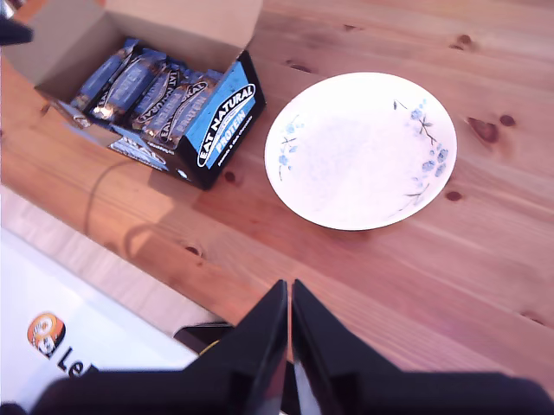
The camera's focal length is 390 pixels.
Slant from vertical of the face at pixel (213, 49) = 0°
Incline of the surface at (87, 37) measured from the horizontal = 83°
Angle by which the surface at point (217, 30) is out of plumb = 57°
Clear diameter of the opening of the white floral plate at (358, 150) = 7 in
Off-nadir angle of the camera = 30°
